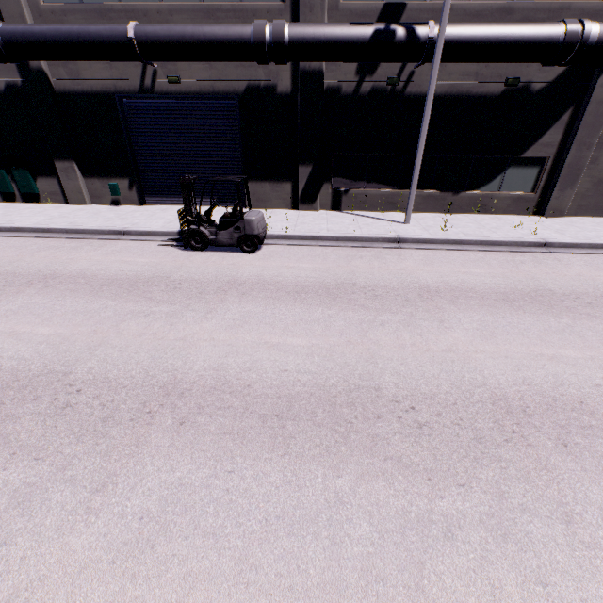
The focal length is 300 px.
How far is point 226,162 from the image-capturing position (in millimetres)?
13641

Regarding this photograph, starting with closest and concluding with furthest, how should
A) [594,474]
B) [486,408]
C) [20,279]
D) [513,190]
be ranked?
[594,474]
[486,408]
[20,279]
[513,190]

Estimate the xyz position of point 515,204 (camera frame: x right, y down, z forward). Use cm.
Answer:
(966, -435, 1359)

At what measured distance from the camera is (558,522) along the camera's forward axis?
3.10 meters

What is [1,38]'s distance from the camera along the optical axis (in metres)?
10.5

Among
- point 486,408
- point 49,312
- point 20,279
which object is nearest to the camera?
point 486,408

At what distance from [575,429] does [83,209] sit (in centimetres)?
1775

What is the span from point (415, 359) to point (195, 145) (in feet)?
43.1

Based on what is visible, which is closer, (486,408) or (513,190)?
(486,408)

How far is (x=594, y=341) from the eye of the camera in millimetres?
5844

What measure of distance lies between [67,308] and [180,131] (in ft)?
32.6

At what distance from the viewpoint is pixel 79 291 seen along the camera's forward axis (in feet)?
24.2

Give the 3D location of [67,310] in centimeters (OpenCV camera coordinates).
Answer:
(-513, 20, 661)

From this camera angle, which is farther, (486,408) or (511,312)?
(511,312)

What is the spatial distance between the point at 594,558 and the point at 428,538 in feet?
5.02

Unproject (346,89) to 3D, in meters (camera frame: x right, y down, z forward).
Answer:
(1.76, -8.32, 11.86)

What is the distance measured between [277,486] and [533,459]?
10.3ft

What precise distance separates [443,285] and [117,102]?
1447cm

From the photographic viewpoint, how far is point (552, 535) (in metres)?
3.00

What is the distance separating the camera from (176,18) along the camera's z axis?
11.1 meters

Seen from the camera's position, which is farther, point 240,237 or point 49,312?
point 240,237

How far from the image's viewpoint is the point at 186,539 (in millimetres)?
2938

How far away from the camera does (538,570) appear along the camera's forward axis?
276 cm
